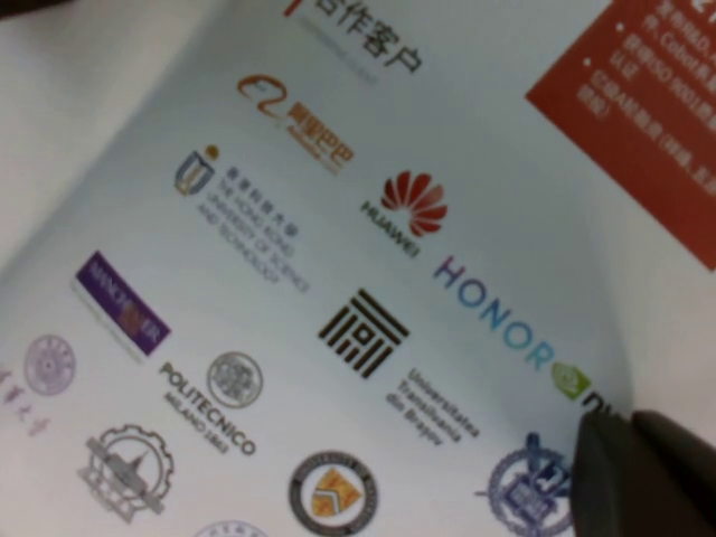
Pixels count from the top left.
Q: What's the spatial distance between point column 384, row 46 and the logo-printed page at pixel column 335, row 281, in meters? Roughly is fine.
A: Approx. 0.05 m.
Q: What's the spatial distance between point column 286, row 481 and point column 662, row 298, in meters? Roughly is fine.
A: Approx. 0.08 m.
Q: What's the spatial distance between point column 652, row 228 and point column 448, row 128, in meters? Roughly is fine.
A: Approx. 0.04 m.
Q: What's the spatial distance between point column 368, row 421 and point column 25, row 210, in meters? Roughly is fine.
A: Approx. 0.09 m.
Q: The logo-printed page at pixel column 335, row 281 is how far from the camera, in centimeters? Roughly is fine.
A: Approx. 14 cm.
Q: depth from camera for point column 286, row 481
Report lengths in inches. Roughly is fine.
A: Approx. 5 in.
